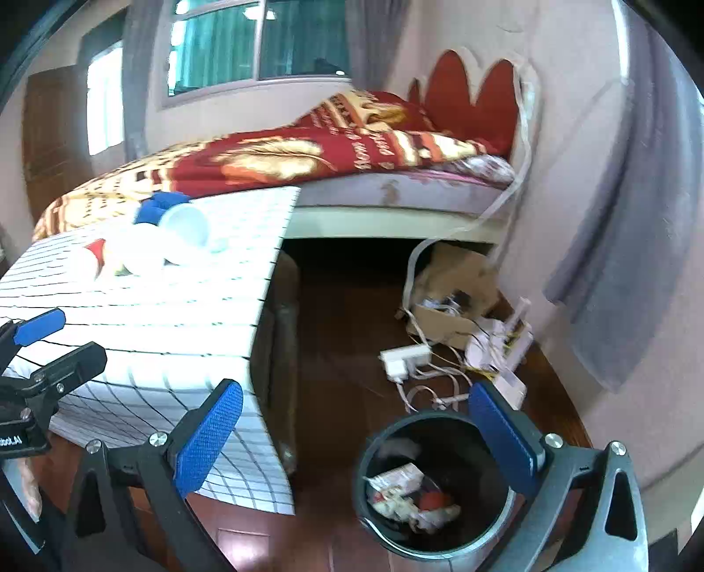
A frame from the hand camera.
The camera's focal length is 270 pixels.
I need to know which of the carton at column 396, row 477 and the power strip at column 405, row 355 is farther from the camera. the power strip
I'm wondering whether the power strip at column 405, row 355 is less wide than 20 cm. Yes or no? yes
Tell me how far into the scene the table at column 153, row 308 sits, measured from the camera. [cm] 24.7 cm
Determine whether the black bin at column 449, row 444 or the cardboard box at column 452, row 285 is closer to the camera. the black bin
